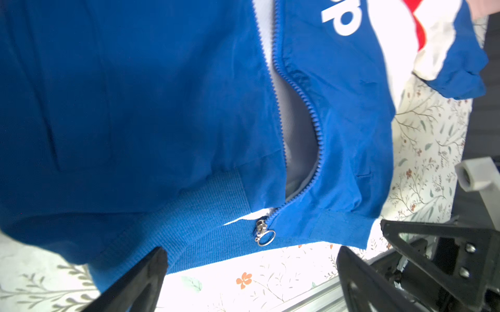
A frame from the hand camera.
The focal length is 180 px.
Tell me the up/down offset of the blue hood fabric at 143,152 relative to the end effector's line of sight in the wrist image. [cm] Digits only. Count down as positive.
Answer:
-4.0
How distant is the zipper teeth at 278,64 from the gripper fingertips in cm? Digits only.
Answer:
13.8
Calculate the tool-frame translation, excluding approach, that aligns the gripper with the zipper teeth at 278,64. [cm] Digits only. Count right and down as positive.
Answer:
[2.5, -8.6]
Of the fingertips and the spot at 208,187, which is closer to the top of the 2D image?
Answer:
the spot at 208,187
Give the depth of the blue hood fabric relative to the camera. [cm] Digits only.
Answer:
11.0
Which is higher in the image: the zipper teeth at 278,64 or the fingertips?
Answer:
the zipper teeth at 278,64
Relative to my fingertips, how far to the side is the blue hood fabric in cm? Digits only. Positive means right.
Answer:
-6.7
